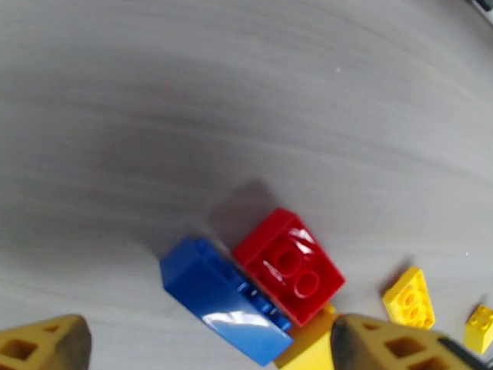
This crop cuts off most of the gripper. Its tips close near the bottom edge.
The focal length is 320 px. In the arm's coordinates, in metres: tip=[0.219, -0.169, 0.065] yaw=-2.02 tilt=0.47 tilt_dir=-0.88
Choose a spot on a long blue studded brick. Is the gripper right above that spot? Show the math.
Long blue studded brick: pixel (207, 284)
Going straight down, the gripper lands at: (196, 303)
Error right in the image ≈ 0.005 m
Error up in the image ≈ 0.008 m
Image right, in the arm's axes = (cos(yaw), sin(yaw)) = (cos(-2.02), sin(-2.02)) = (-0.434, -0.901)
Image up, in the arm's axes = (-sin(yaw), cos(yaw)) = (0.901, -0.434)
Move = error right × image right + error up × image up = 0.005 × (-0.434, -0.901) + 0.008 × (0.901, -0.434) = (0.005, -0.008) m
Target = tip + move = (0.219, -0.169) + (0.005, -0.008) = (0.224, -0.177) m
Distance to move = √(0.005² + (-0.008)²) = 0.009 m
Lined up (within 0.02 m)? 0.009 < 0.02, so yes
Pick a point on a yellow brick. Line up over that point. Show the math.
Yellow brick: pixel (408, 305)
Going straight down, the gripper lands at: (196, 303)
Error right in the image ≈ 0.146 m
Error up in the image ≈ -0.037 m
Image right, in the arm's axes = (cos(yaw), sin(yaw)) = (cos(-2.02), sin(-2.02)) = (-0.434, -0.901)
Image up, in the arm's axes = (-sin(yaw), cos(yaw)) = (0.901, -0.434)
Move = error right × image right + error up × image up = 0.146 × (-0.434, -0.901) + (-0.037) × (0.901, -0.434) = (-0.097, -0.115) m
Target = tip + move = (0.219, -0.169) + (-0.097, -0.115) = (0.122, -0.284) m
Distance to move = √((-0.097)² + (-0.115)²) = 0.150 m
Lined up before moving (within 0.02 m)? 0.150 ≥ 0.02, so no
